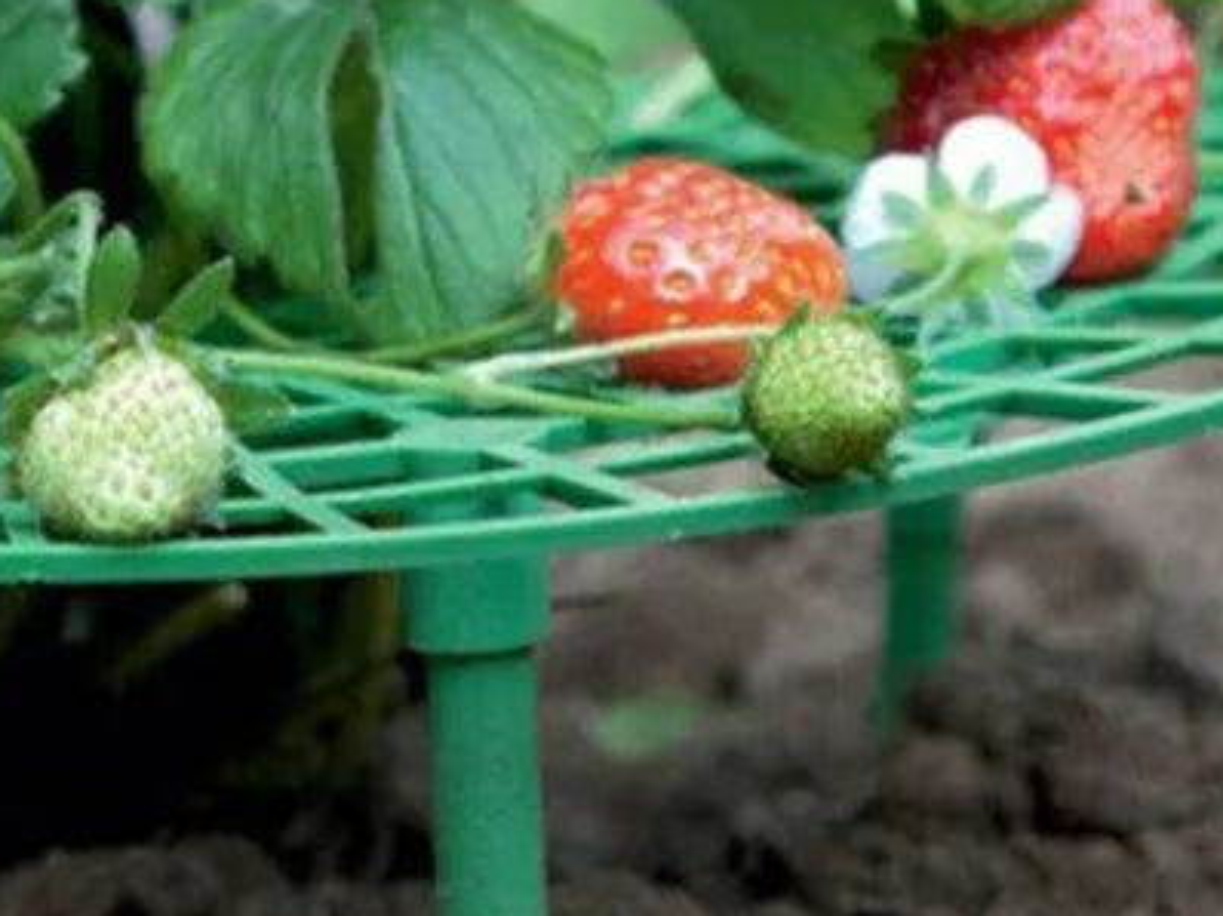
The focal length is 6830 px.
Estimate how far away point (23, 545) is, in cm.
63.0
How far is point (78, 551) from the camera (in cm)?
62.8
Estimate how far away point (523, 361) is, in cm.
66.2
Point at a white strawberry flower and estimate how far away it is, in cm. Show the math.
Pixel: (960, 222)
Endpoints: (846, 247), (1080, 201)
Apparent span = sqrt((1080 - 846)^2 + (247 - 201)^2) = 238 px
True span: about 2.4 cm
Depth = focal length * true span / apparent span = 6830 * 2.4 / 238 = 68.9 cm
